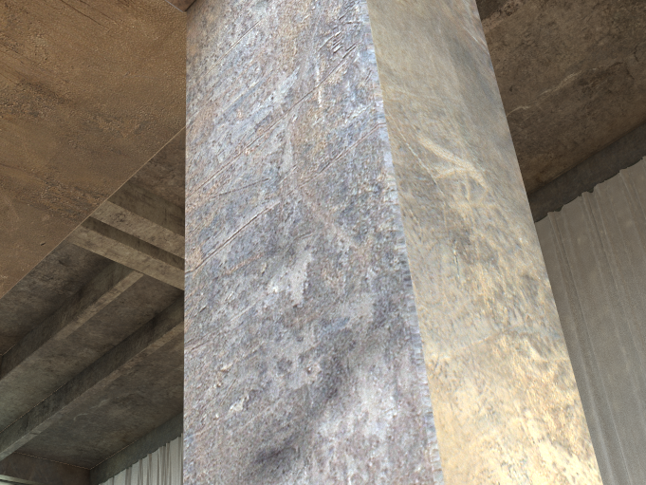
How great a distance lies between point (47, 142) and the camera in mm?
4026

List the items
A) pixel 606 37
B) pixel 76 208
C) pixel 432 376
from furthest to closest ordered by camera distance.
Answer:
pixel 606 37 > pixel 76 208 > pixel 432 376

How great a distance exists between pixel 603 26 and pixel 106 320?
9.48m

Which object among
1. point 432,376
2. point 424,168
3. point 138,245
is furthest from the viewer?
point 138,245

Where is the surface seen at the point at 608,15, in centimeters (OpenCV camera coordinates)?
(355, -280, 1056)

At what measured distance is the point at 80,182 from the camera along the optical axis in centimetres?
425

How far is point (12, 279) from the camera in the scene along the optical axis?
4818 millimetres

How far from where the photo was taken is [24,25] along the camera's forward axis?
353 centimetres

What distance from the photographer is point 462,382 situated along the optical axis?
154cm

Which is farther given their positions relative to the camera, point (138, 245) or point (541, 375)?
point (138, 245)

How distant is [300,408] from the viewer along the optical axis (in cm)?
167

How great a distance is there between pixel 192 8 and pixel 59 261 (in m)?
11.4

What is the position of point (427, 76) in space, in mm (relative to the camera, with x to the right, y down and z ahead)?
(266, -416, 2163)

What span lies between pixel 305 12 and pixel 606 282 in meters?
9.80

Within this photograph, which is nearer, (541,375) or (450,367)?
(450,367)

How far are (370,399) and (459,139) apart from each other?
2.76ft

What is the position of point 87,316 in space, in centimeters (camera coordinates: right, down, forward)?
(-385, 123, 1393)

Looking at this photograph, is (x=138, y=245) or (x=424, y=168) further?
(x=138, y=245)

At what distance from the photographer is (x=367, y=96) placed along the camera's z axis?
75.9 inches

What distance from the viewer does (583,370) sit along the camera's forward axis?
10893 millimetres

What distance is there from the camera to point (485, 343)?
5.54 feet

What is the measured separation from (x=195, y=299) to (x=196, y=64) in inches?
34.1

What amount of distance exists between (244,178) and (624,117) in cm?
1086
